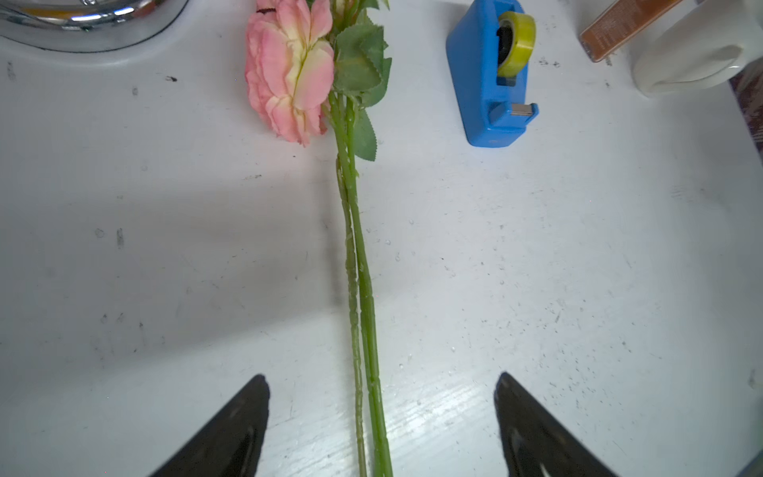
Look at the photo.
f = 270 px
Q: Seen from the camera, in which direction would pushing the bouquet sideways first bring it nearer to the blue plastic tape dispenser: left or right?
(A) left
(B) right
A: B
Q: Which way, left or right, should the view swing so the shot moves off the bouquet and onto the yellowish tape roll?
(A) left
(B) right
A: B
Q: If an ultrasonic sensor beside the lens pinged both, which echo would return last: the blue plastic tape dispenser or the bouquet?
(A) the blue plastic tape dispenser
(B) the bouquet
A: A
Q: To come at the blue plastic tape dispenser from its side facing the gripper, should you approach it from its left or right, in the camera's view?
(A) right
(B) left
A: B
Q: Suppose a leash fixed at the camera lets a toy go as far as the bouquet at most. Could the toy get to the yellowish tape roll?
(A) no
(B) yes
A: A
